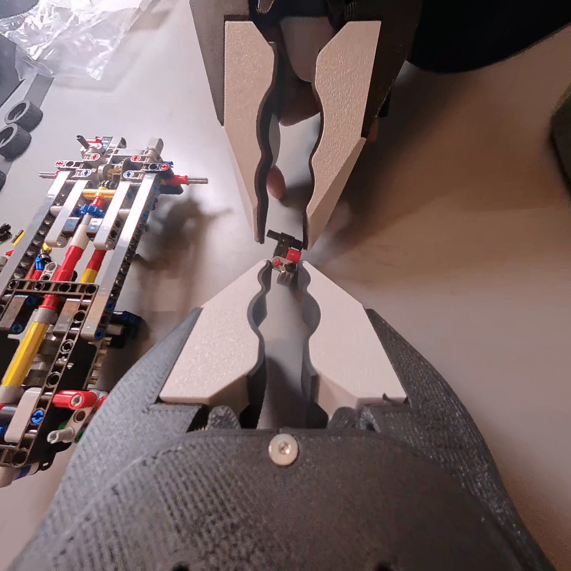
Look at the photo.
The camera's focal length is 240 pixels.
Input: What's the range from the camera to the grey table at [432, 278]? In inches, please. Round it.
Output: Approximately 6 in
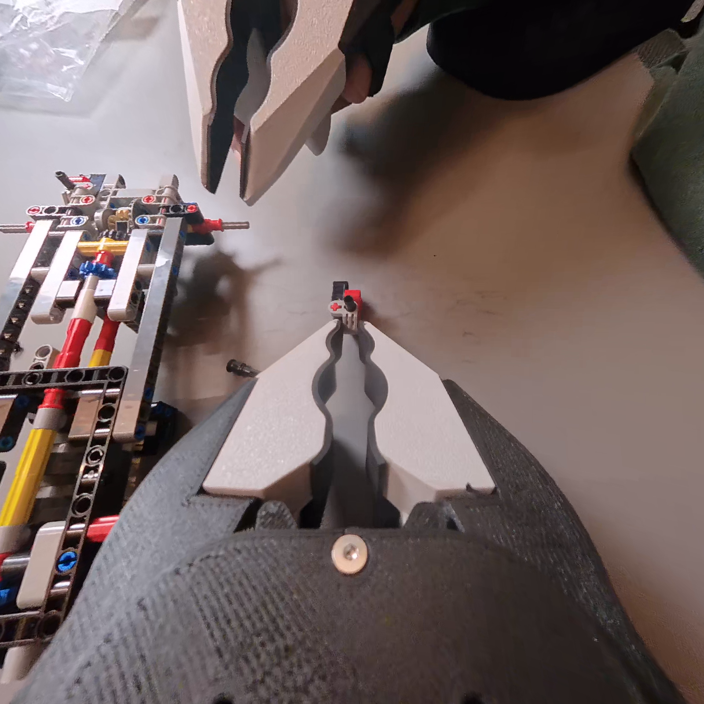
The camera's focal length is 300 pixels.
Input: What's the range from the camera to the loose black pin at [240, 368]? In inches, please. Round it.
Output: Approximately 6 in
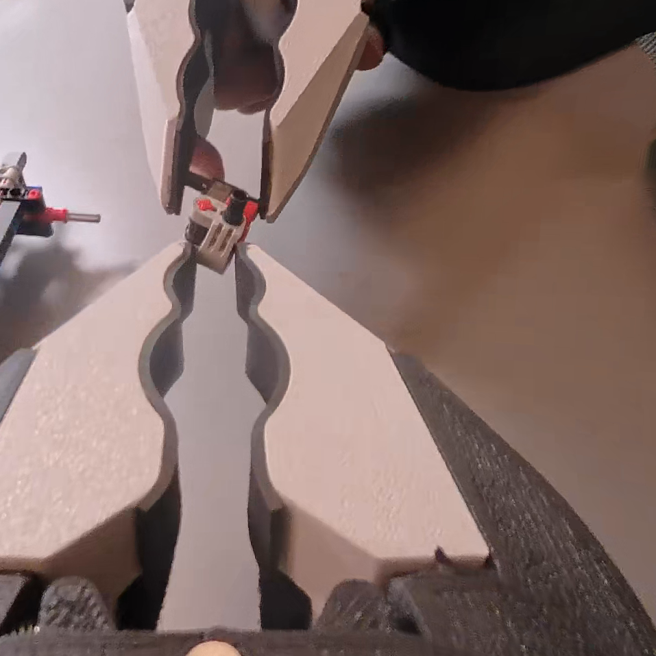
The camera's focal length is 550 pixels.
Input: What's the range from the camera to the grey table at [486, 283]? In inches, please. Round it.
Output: Approximately 9 in
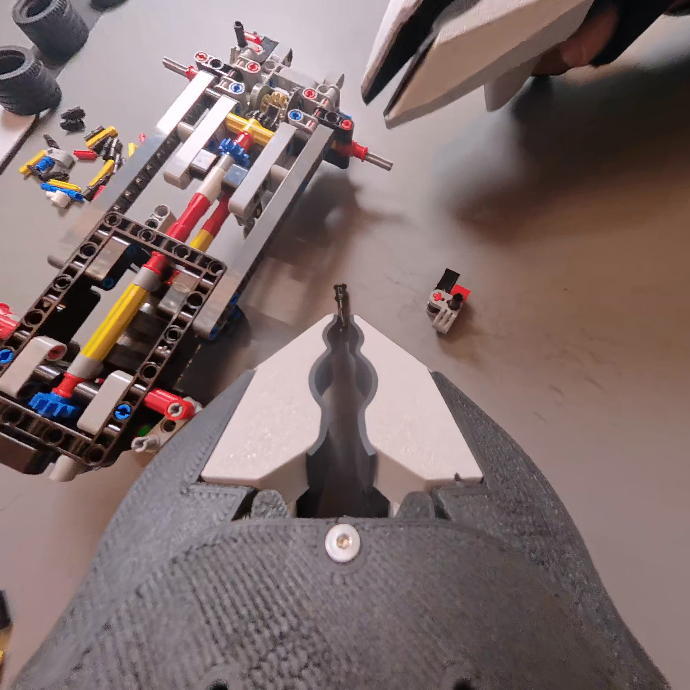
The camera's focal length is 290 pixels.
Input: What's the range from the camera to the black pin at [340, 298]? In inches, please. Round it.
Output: Approximately 6 in
